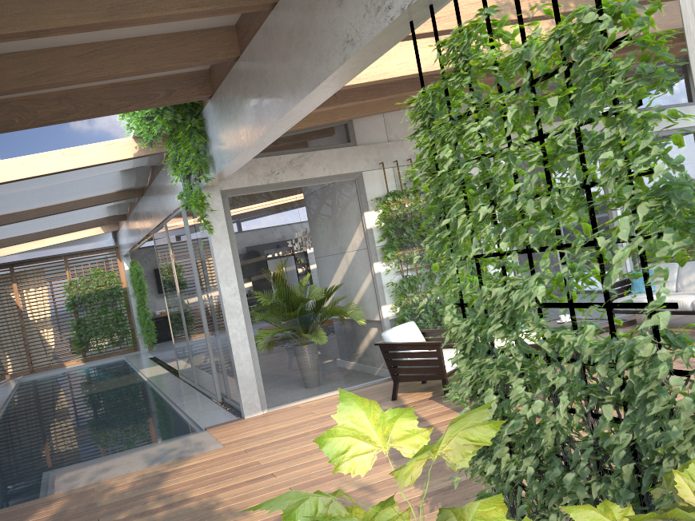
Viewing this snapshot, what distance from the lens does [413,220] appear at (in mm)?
8908

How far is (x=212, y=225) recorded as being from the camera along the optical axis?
310 inches

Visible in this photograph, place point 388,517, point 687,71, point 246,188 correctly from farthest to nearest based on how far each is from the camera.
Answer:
point 687,71
point 246,188
point 388,517

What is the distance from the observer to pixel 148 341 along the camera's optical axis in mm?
19089

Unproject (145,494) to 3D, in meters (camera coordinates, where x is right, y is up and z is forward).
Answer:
(-1.68, -1.95, 5.92)

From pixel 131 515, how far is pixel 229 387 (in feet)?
12.6

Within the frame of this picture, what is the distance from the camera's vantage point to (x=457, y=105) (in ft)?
10.3

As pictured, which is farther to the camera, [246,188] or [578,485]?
[246,188]

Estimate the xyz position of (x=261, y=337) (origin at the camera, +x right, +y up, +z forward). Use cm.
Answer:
(-102, -91, 839)

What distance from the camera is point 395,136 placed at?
9.16 metres

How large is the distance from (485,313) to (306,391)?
18.4ft

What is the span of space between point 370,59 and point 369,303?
17.2 feet

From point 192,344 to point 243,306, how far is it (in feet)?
10.00

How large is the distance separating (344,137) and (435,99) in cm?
579

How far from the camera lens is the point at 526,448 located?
3.05 meters

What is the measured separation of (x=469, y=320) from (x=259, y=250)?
17.8ft

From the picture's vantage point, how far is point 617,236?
2.16 metres

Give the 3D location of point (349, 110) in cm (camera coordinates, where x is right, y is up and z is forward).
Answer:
(3, 176, 836)

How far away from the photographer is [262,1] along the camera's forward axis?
4.75m

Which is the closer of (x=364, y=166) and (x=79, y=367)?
(x=364, y=166)

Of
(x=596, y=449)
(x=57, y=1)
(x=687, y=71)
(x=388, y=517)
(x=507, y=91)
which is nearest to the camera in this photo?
(x=388, y=517)

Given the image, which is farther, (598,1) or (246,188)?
(246,188)

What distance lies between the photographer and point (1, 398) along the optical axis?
15.0m
